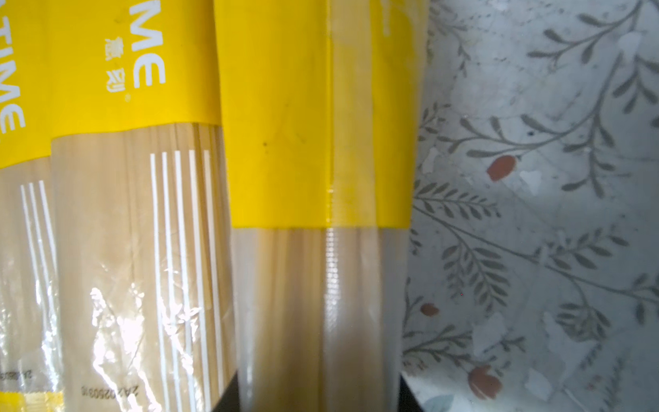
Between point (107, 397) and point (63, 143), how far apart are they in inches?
4.06

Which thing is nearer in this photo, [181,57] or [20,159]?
[181,57]

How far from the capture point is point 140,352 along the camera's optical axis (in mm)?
109

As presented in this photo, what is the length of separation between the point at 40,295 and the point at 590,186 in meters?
0.243

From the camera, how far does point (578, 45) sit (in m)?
0.097

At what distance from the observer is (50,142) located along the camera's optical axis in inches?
4.82

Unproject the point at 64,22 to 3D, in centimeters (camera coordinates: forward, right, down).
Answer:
(10.9, -11.8, -7.7)

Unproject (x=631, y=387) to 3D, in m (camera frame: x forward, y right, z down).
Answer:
(0.103, 0.107, 0.059)

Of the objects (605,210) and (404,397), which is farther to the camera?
(605,210)

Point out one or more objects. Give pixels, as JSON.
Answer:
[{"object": "outermost yellow bag", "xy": [313, 120]}]

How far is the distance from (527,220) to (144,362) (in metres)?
0.160

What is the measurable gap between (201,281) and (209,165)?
44mm

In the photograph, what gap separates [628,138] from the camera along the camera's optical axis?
97 mm

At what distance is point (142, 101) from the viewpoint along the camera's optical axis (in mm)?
104

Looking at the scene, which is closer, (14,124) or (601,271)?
(601,271)

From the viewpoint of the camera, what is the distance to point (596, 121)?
9.8 centimetres

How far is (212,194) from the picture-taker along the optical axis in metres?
0.109

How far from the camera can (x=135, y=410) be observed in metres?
0.111
